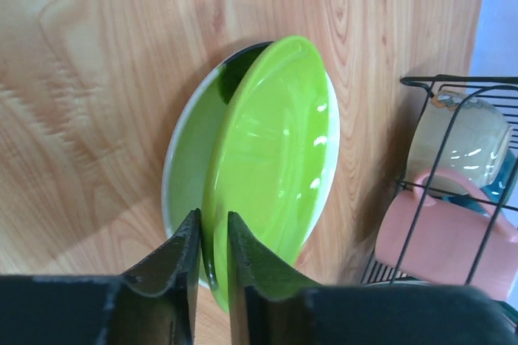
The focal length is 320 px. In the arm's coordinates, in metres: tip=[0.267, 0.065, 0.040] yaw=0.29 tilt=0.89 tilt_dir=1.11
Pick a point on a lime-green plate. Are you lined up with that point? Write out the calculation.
Lime-green plate: pixel (265, 177)
Spot straight below the gripper: (181, 202)
Error right in the picture ≈ 0.058 m
Error up in the picture ≈ 0.006 m
Picture right, in the arm's axes = (cos(yaw), sin(yaw)) = (cos(0.29), sin(0.29)) = (0.958, 0.286)
Picture up, in the arm's axes = (-sin(yaw), cos(yaw)) = (-0.286, 0.958)
Move = error right × picture right + error up × picture up = 0.058 × (0.958, 0.286) + 0.006 × (-0.286, 0.958) = (0.054, 0.022) m
Goal = tip + move = (0.267, 0.065) + (0.054, 0.022) = (0.321, 0.087) m
Distance to move = √(0.054² + 0.022²) = 0.058 m
Lined up (within 0.02 m)? 0.058 ≥ 0.02, so no
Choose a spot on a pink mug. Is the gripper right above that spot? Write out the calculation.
Pink mug: pixel (450, 228)
Spot straight below the gripper: (181, 202)
Error right in the picture ≈ 0.239 m
Error up in the picture ≈ -0.057 m
Picture right, in the arm's axes = (cos(yaw), sin(yaw)) = (cos(0.29), sin(0.29)) = (0.958, 0.286)
Picture up, in the arm's axes = (-sin(yaw), cos(yaw)) = (-0.286, 0.958)
Move = error right × picture right + error up × picture up = 0.239 × (0.958, 0.286) + (-0.057) × (-0.286, 0.958) = (0.245, 0.014) m
Goal = tip + move = (0.267, 0.065) + (0.245, 0.014) = (0.512, 0.079) m
Distance to move = √(0.245² + 0.014²) = 0.245 m
Lined up (within 0.02 m)? 0.245 ≥ 0.02, so no
